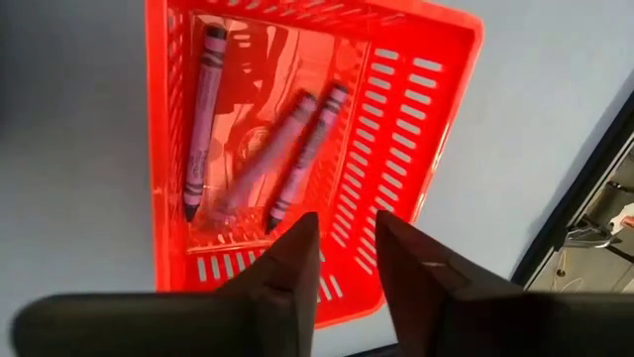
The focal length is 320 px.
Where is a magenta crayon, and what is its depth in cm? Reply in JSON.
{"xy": [338, 95], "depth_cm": 16.1}
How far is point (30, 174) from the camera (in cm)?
13.0
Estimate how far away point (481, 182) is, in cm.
26.4
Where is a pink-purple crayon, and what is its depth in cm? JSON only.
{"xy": [212, 59], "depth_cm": 12.9}
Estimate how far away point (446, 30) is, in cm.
12.0
